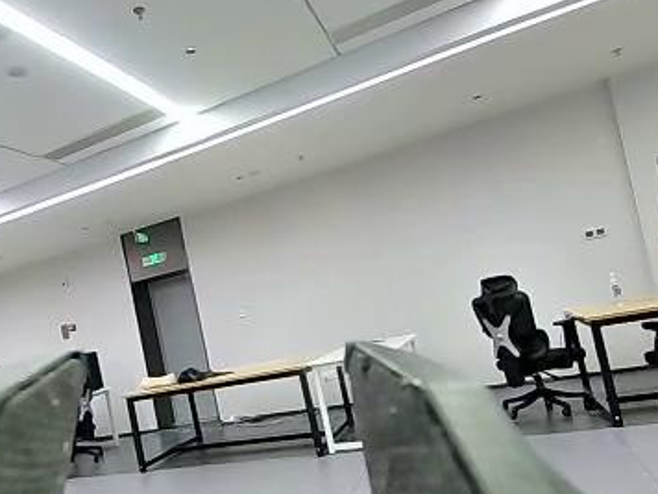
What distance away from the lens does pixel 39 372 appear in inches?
3.08

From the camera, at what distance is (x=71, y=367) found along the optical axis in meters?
0.086

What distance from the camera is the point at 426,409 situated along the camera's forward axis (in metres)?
0.073

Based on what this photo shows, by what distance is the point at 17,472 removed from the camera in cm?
7.1

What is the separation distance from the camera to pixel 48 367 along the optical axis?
8.0 centimetres

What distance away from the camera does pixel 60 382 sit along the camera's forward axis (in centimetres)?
8.2

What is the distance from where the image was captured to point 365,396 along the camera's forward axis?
0.090 m

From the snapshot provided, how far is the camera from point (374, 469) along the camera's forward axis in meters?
0.087
